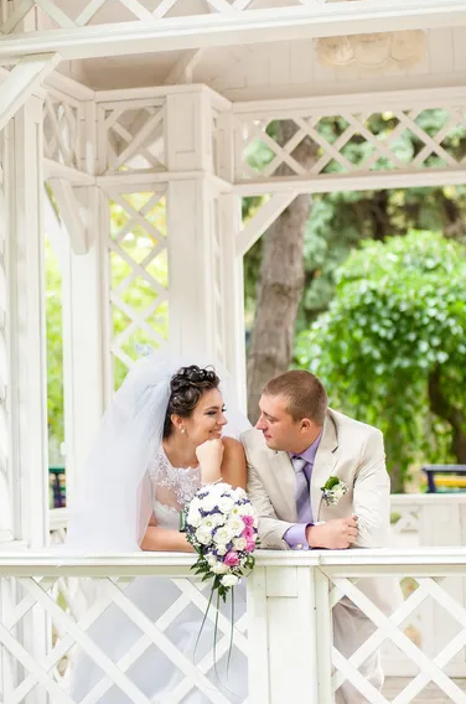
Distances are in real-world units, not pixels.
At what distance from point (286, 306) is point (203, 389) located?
7.09 meters

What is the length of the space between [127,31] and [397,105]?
328 centimetres

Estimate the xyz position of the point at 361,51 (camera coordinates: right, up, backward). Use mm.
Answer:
(632, 1481, -5863)

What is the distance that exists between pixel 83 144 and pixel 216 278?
47.3 inches

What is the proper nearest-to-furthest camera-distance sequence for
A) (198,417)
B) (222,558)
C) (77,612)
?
(222,558) < (198,417) < (77,612)

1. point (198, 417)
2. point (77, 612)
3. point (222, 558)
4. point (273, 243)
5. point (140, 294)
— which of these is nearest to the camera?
point (222, 558)

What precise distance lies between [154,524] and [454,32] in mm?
4095

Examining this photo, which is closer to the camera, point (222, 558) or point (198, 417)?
point (222, 558)

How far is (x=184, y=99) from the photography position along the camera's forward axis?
22.9ft

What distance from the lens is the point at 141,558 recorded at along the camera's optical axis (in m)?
4.20

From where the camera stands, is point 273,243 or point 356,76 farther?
point 273,243

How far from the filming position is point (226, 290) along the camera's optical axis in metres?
7.69

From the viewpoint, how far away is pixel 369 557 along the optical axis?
401 cm

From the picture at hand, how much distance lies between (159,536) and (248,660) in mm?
640

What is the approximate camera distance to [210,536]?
3871 mm

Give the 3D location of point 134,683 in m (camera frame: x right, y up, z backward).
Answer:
(-0.37, -1.24, -4.46)

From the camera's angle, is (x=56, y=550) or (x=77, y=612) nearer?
(x=56, y=550)

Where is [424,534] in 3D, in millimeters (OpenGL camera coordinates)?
(1226, -1170, -7638)

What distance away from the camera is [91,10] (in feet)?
14.9

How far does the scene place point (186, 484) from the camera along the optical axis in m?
4.69

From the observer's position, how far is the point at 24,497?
5.33m

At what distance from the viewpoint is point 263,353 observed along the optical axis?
38.2 feet

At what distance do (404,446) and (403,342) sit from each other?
1707mm
